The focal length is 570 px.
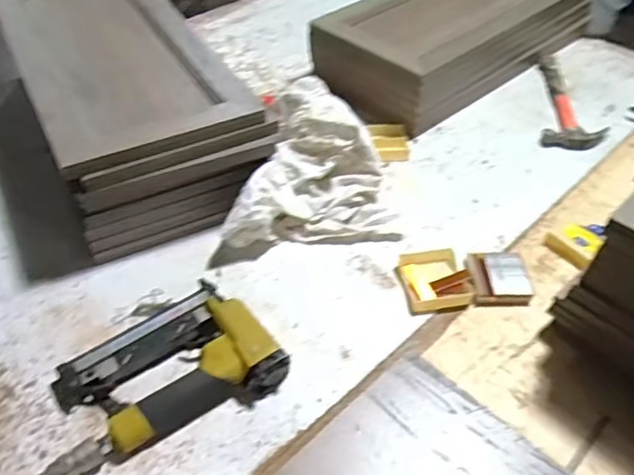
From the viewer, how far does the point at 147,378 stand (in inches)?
22.47

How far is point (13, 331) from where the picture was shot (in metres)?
0.609

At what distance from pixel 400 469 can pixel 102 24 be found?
69.5cm

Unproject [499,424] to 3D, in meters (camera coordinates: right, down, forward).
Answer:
(0.177, 0.181, 0.547)

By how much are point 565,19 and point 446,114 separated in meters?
0.375

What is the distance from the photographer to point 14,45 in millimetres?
747

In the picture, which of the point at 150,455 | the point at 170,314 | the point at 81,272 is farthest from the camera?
the point at 81,272

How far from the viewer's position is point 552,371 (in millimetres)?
588

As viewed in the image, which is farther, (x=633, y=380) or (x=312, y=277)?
(x=312, y=277)

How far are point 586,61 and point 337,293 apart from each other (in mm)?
702

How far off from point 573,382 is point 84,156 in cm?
55.9

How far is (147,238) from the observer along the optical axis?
691 mm

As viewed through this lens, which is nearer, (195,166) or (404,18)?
(195,166)

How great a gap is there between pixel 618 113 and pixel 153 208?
738 mm

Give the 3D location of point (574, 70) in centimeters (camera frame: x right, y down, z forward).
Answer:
(45.8, -29.7, 100.3)

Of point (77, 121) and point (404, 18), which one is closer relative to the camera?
point (77, 121)

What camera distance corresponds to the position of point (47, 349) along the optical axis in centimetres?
59.5

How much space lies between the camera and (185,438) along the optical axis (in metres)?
0.532

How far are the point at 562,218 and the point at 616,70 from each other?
1.394ft

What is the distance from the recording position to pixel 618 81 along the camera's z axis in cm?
96.9

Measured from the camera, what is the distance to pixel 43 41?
0.753 meters

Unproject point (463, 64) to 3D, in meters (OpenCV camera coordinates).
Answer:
(0.222, -0.263, 0.858)

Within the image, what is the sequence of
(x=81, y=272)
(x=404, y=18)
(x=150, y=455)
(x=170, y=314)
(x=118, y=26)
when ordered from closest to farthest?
(x=150, y=455), (x=170, y=314), (x=81, y=272), (x=118, y=26), (x=404, y=18)
